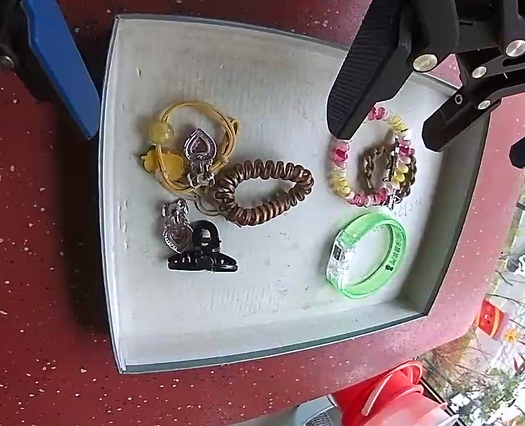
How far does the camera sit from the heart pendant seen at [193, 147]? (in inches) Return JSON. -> {"result_in": 7.6}
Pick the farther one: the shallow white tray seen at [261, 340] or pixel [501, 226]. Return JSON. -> {"result": "pixel [501, 226]"}
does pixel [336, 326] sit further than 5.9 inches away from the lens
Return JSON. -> {"result": true}
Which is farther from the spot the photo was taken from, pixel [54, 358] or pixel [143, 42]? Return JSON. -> {"result": "pixel [54, 358]"}
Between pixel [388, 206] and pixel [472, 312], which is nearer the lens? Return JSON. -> {"result": "pixel [388, 206]"}
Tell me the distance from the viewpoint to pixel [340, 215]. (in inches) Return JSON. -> {"result_in": 10.2}
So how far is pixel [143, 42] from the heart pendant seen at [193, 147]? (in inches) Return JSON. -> {"result_in": 2.6}
